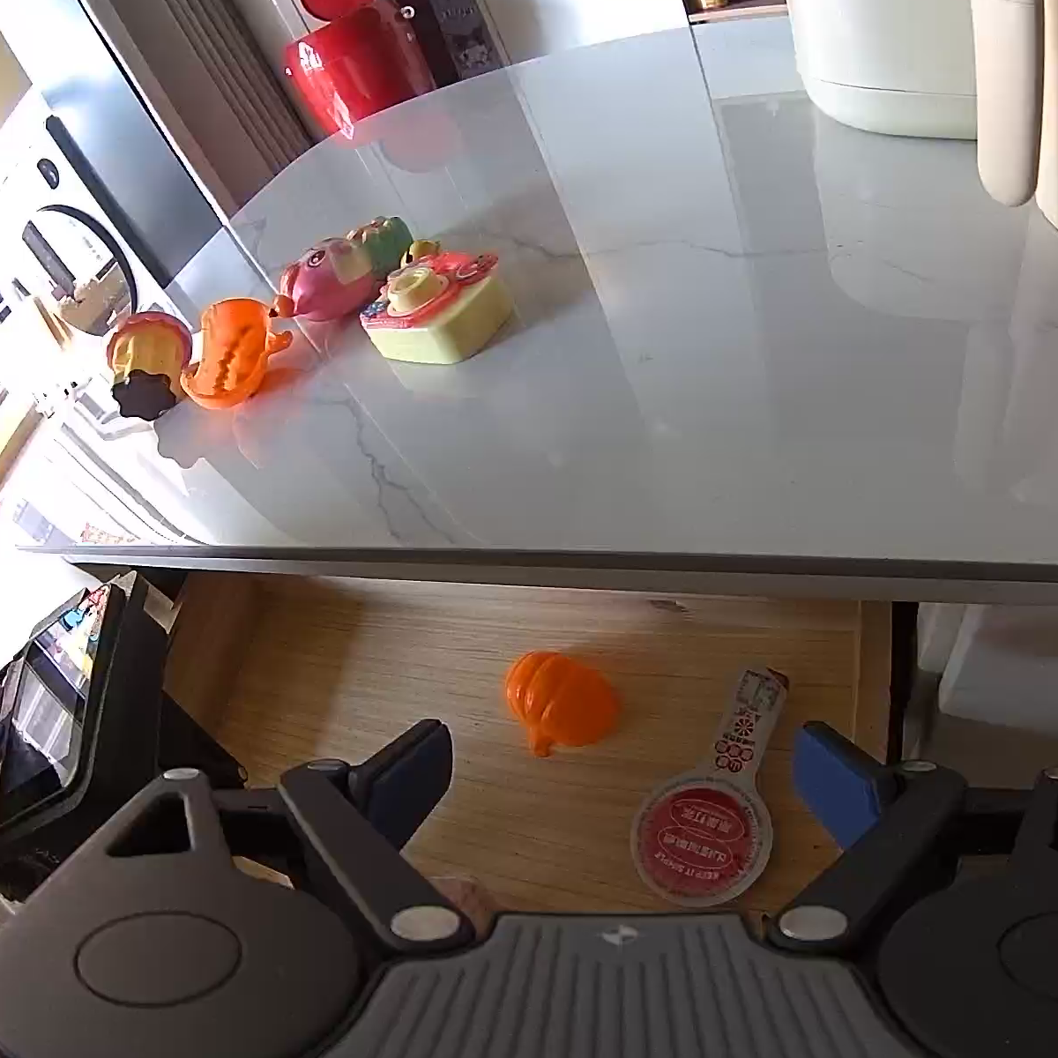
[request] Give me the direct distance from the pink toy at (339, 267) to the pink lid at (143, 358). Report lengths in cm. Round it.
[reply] 14cm
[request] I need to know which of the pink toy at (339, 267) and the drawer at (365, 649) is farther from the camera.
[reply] The more distant is the drawer.
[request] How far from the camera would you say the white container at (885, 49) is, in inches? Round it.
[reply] 7in, roughly.
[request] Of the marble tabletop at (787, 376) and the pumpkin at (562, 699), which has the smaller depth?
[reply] The marble tabletop sits closer.
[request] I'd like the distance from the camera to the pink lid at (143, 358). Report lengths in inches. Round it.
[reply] About 10in.
